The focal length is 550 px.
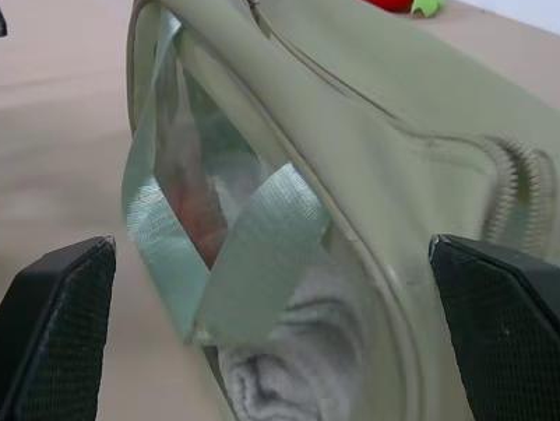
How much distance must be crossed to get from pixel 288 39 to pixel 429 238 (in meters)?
0.105

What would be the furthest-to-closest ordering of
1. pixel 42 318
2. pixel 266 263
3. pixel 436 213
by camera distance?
pixel 266 263 > pixel 436 213 > pixel 42 318

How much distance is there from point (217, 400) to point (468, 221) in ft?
0.546

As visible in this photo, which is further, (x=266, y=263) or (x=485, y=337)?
(x=266, y=263)

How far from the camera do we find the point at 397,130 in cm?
14.7

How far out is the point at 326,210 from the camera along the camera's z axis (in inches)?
4.97

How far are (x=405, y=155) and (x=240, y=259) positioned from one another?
0.052 meters

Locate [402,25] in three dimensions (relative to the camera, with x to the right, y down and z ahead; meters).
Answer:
(0.041, -0.063, 0.192)

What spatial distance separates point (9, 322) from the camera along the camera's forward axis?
0.216ft

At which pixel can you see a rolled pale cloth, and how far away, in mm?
(284, 411), 193 mm

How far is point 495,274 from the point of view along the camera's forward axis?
3.30 inches

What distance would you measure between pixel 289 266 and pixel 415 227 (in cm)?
4.3

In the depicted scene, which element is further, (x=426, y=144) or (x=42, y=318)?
(x=426, y=144)

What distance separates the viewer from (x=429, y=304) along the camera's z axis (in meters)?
0.109

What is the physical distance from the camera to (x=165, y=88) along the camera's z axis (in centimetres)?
23.5

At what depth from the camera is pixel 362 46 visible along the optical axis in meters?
0.187

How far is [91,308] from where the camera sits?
0.085m

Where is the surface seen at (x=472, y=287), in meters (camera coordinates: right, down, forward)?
(0.030, 0.012, 0.091)
